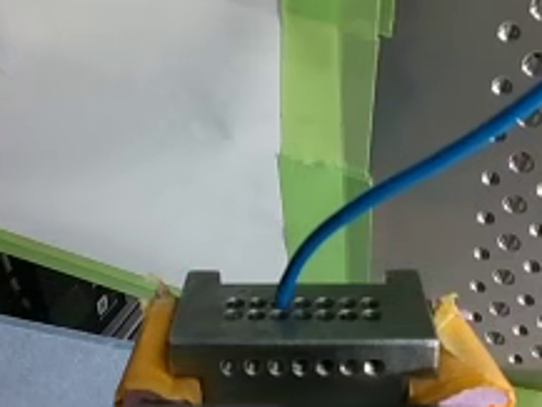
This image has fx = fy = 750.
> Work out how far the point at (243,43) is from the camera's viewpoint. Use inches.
11.9 in
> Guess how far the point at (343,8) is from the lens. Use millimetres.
268 mm
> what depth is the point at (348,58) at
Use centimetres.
28.0 cm
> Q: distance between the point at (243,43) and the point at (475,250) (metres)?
0.129 m
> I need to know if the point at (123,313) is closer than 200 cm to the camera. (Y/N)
Y
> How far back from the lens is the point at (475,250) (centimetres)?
31.4 cm
